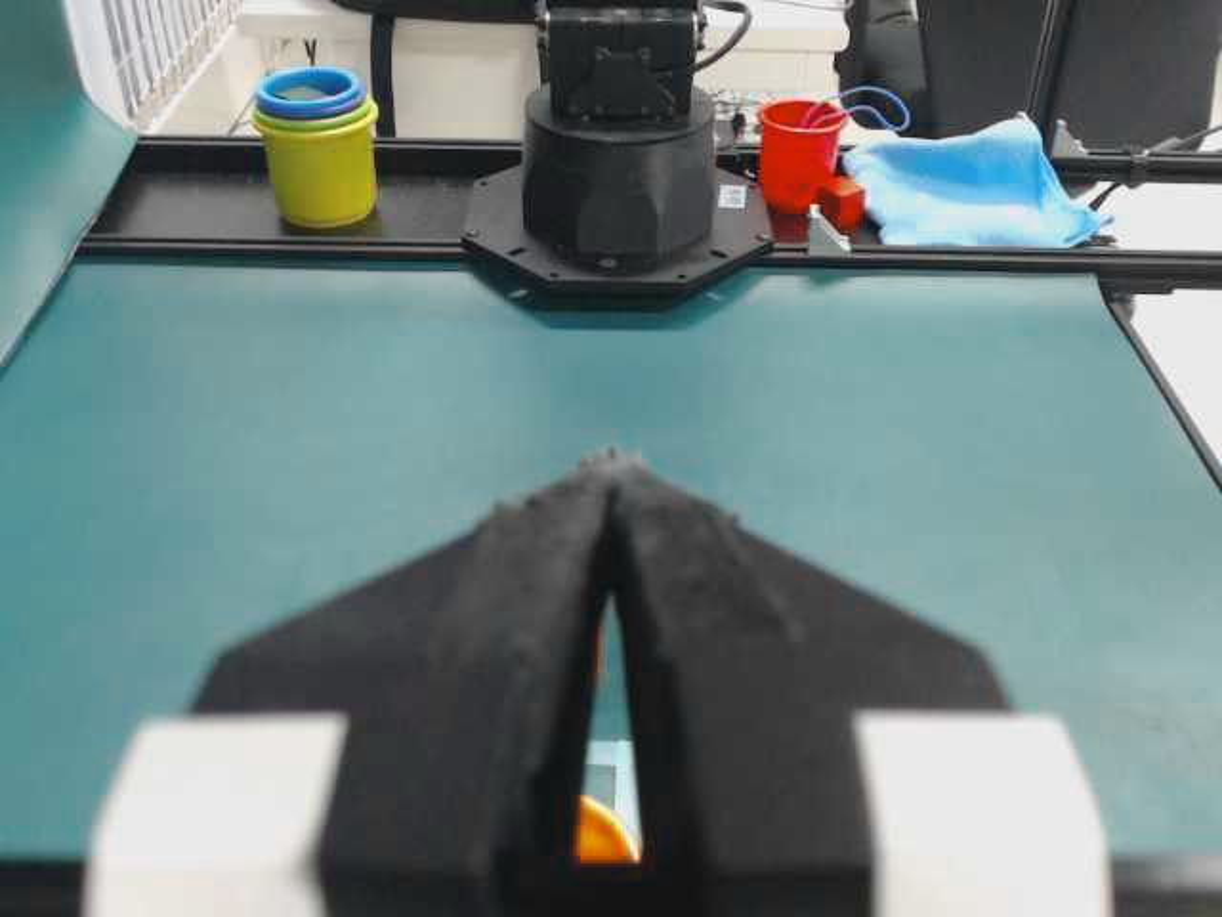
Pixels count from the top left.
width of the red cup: 5.8 cm
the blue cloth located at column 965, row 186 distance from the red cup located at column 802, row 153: 15.8 cm
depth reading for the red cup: 91.8 cm
